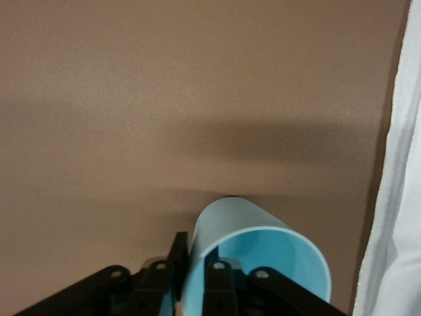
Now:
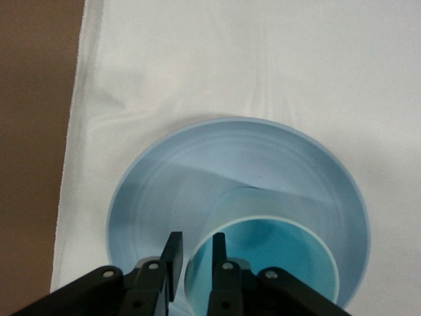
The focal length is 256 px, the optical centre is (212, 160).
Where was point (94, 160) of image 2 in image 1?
[391, 301]
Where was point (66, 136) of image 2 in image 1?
[360, 282]
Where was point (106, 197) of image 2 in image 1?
out of view
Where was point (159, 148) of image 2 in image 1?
out of view
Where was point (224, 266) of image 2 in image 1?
on the gripper
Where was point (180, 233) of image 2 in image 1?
on the gripper
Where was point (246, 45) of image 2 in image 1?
out of view
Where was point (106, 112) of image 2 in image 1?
[403, 255]
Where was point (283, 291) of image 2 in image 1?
on the gripper
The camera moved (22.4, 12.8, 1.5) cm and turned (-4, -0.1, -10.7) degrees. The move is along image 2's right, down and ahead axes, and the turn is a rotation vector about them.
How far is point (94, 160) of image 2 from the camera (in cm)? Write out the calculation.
In image 1: (391, 301)
Lens distortion: small
With the camera's turn undone = (391, 301) rotated by (4, 0.1, 10.7) degrees = (358, 308)
Parallax in x = 358 - 94 = 264 px
Pixels from centre = 358 - 212 = 146 px
Depth = (focal length * move right - pixels from centre * move ahead) / parallax = (256 * 22.4 - 146 * 1.5) / 264 = (5734.4 - 219) / 264 = 5515.4 / 264 = 20.9 cm
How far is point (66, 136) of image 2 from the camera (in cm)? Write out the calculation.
In image 1: (360, 282)
Lens distortion: small
With the camera's turn undone = (360, 282) rotated by (4, 0.1, 10.7) degrees = (333, 285)
Parallax in x = 333 - 66 = 267 px
Pixels from centre = 333 - 212 = 121 px
Depth = (focal length * move right - pixels from centre * move ahead) / parallax = (256 * 22.4 - 121 * 1.5) / 267 = (5734.4 - 181.5) / 267 = 5552.9 / 267 = 20.8 cm
